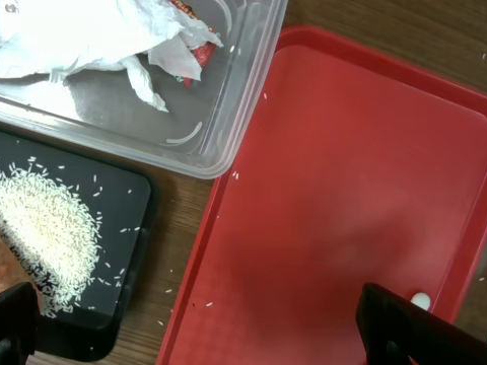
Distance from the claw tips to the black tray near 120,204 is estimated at 242 mm.
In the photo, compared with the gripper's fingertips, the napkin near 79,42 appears higher.
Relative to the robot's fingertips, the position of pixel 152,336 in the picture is lower.
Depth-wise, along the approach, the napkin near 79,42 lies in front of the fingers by 236 mm.
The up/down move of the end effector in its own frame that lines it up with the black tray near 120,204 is 89 mm down.
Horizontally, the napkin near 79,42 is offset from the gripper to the left.
